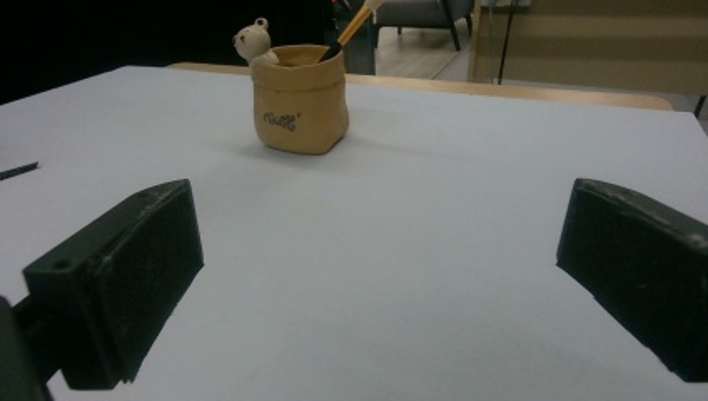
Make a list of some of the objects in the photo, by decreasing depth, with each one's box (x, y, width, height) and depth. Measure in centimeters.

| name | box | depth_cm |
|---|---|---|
| brown pen holder | [250, 45, 99, 109] | 28.8 |
| white bear figurine | [232, 18, 47, 47] | 27.8 |

